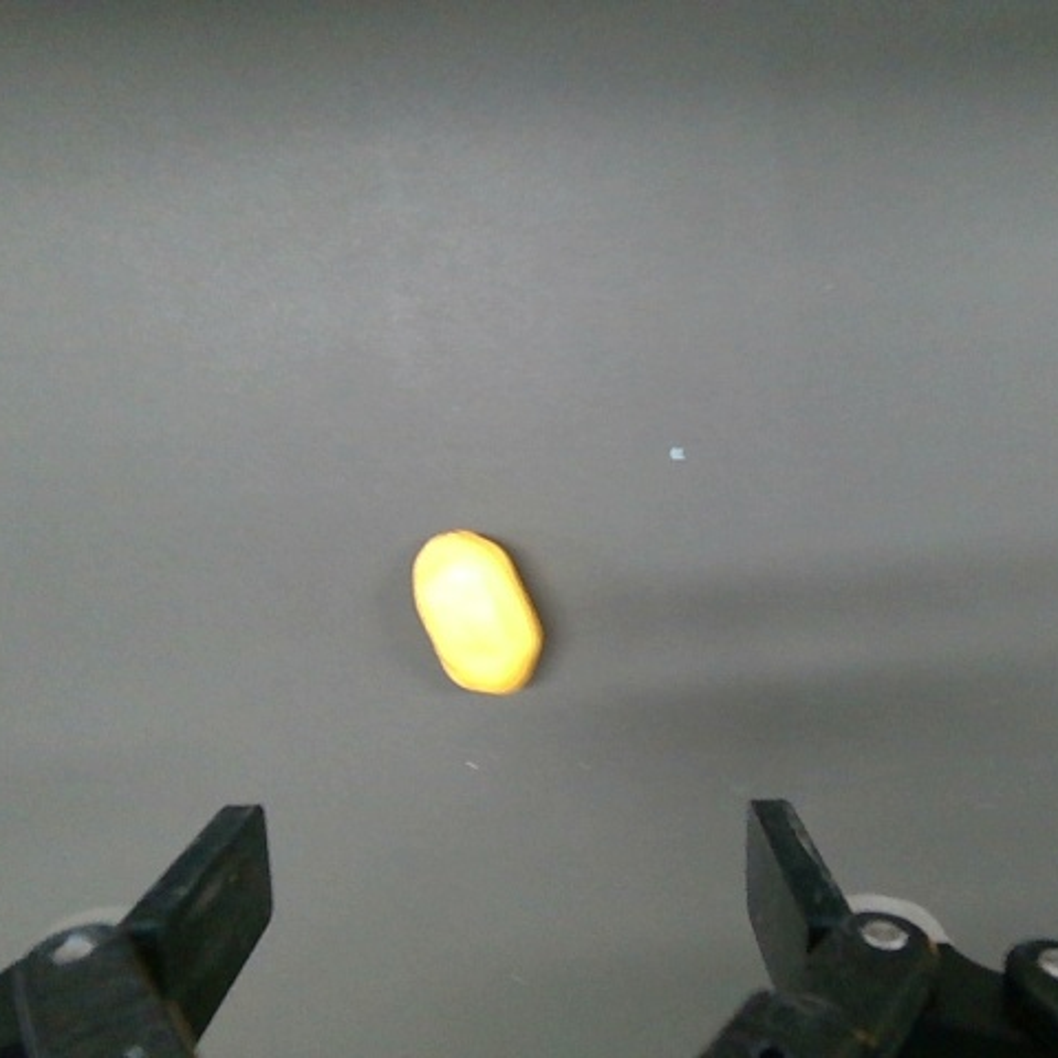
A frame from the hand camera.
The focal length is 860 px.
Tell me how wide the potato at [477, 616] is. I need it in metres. 0.057 m
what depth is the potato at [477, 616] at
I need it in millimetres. 446 mm
